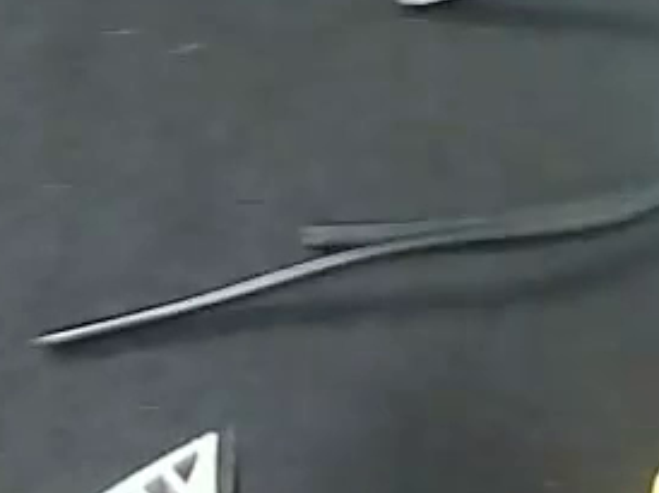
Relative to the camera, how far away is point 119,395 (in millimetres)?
200

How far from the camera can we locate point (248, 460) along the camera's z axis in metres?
0.198

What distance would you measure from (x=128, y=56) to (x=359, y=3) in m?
0.051

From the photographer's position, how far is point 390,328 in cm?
21.1

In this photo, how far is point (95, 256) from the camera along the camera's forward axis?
21.0 centimetres

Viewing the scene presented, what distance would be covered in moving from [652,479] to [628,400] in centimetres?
1.5

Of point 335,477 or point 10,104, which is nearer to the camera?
point 335,477

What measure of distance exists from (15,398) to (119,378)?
1.9 cm

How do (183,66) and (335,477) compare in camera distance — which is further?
(183,66)

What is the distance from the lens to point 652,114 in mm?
235

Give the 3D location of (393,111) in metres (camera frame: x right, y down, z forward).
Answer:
(0.013, -0.028, 0.229)

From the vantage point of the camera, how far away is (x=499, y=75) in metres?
0.235

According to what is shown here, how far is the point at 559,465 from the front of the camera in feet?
0.670

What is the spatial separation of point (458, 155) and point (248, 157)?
43 mm

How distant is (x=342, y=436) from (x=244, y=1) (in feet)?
0.314

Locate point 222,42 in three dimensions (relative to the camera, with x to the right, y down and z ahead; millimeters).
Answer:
(-22, -43, 231)

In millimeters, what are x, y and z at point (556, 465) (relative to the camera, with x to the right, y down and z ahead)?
(42, 41, 204)

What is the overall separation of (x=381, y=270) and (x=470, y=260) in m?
0.018

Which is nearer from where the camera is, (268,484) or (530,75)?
(268,484)

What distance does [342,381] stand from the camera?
0.206m

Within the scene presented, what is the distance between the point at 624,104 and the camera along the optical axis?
9.28 inches
